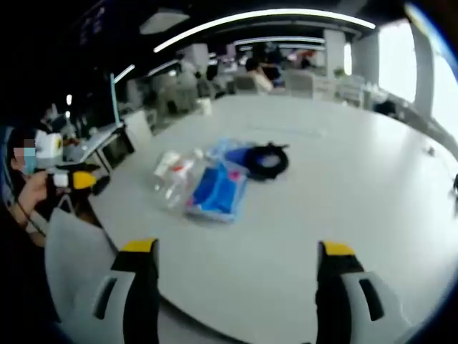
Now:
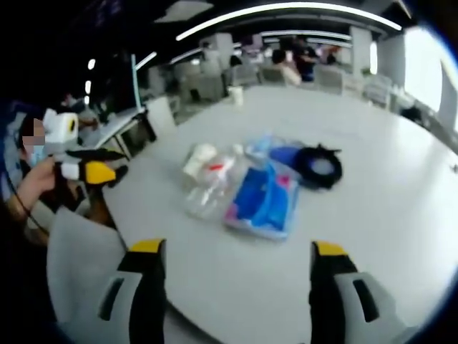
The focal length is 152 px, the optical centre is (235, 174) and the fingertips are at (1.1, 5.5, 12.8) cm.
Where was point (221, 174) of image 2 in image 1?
[182, 174]
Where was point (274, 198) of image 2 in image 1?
[223, 189]
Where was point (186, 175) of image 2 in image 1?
[156, 177]
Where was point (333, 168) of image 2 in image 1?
[280, 161]
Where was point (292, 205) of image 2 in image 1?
[239, 193]
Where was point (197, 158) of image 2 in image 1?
[165, 163]
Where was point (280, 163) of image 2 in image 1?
[230, 161]
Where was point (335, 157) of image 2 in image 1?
[282, 152]
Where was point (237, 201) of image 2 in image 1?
[195, 194]
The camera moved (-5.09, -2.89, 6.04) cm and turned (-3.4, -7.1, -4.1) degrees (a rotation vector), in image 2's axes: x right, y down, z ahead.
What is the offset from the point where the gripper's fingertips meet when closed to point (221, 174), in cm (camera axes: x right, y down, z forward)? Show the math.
Same point in image 1: (182, 174)
Lens distortion: too large to triangulate
Estimated depth ≈ 27.1 cm
Right of the camera = (x - centre x) * depth / focal length = (221 - 235) * 27.1 / 152 = -2.5 cm
Down from the camera = (y - centre y) * depth / focal length = (174 - 174) * 27.1 / 152 = 0.0 cm
From the fingertips = (right, down, depth) - fingertips = (-2.5, 0.0, 27.1) - (1.1, 5.5, 12.8) = (-3.6, -5.5, 14.3) cm
If I closed now, would that point be between the fingertips? no
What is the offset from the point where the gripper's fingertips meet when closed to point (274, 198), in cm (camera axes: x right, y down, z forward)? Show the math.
Same point in image 1: (223, 189)
Lens distortion: small
Corrected for the turn = (223, 189) rotated by (3.4, 7.1, 4.1) degrees = (241, 180)
Parallax in x = 241 - 274 = -33 px
Pixels from centre = 241 - 235 = 6 px
Depth = (focal length * move right - pixels from centre * move ahead) / parallax = (152 * (-5.09) - 6 * 6.04) / (-33) = (-773.68 - 36.24) / (-33) = -809.92 / (-33) = 24.5 cm
Right of the camera ≈ 6.4 cm
Down from the camera ≈ 4.0 cm
From the fingertips = (right, down, depth) - fingertips = (6.4, 4.0, 24.5) - (1.1, 5.5, 12.8) = (5.3, -1.5, 11.7) cm
If I closed now, would that point be between the fingertips? no
